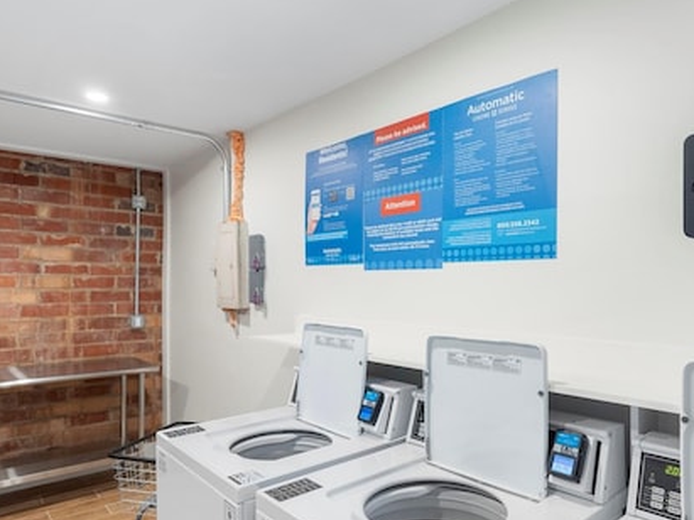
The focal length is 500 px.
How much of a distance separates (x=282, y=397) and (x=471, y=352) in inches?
57.0

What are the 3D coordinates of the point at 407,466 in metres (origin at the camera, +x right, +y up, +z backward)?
(0.18, -0.60, -1.41)

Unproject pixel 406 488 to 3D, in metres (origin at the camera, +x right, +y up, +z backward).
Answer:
(0.16, -0.63, -1.33)

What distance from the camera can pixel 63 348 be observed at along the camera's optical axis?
11.7ft

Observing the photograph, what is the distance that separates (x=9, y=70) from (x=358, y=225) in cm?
159

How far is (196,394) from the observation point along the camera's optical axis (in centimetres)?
346

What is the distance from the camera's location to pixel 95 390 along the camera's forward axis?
145 inches

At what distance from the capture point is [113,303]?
3768 millimetres

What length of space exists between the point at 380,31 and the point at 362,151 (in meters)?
0.49

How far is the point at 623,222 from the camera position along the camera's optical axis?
133 cm

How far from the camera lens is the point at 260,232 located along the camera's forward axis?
284cm

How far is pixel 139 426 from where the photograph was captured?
145 inches

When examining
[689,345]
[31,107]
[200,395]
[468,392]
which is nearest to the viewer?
[689,345]

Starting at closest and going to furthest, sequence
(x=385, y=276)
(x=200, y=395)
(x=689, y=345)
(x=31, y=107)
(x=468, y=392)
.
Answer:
(x=689, y=345) < (x=468, y=392) < (x=385, y=276) < (x=31, y=107) < (x=200, y=395)

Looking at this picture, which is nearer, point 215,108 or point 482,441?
point 482,441

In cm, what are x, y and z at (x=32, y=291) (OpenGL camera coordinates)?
(-209, -22, -347)

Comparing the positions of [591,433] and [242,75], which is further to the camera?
[242,75]

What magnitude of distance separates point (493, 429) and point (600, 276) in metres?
0.52

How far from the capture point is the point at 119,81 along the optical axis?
2366 millimetres

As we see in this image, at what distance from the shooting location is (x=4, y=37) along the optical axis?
6.47ft

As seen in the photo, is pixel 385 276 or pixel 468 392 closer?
pixel 468 392

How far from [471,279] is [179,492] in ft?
3.90

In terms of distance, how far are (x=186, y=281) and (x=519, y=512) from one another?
303cm
